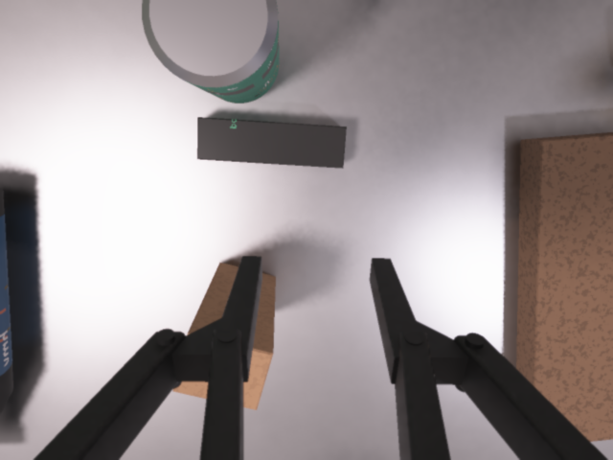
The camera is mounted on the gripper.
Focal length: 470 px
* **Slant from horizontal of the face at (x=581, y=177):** 0 deg
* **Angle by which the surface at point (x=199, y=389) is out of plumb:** 90 deg
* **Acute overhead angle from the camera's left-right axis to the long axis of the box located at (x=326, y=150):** 4 deg
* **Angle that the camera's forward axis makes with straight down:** 13 deg
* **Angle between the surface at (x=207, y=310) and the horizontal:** 90 deg
